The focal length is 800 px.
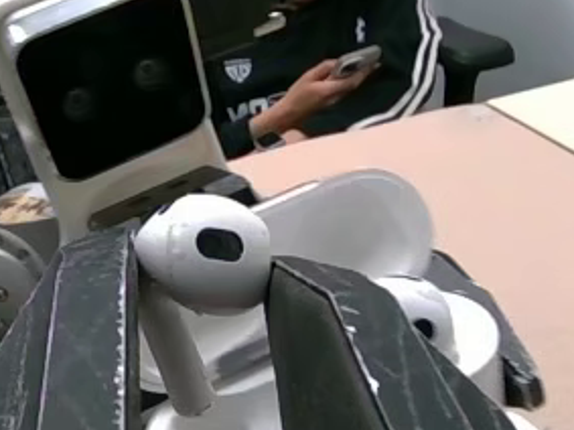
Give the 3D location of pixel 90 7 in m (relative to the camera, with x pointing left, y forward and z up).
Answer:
(0.041, 0.165, 0.044)

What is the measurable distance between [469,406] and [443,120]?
0.66 meters

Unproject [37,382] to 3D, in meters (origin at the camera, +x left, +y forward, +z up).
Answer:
(0.020, 0.064, -0.014)

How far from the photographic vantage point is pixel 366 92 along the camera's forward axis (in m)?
1.25

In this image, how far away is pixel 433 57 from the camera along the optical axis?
123.4cm

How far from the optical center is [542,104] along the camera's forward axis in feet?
2.33

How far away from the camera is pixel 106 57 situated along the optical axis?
172 millimetres

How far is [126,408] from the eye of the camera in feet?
0.20

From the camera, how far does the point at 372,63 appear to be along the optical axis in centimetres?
124.3

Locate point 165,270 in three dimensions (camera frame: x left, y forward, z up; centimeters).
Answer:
(1.5, 9.7, -0.7)

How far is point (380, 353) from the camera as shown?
0.244 feet

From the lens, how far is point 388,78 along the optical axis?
4.103 ft

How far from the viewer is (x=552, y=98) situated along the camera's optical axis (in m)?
0.72
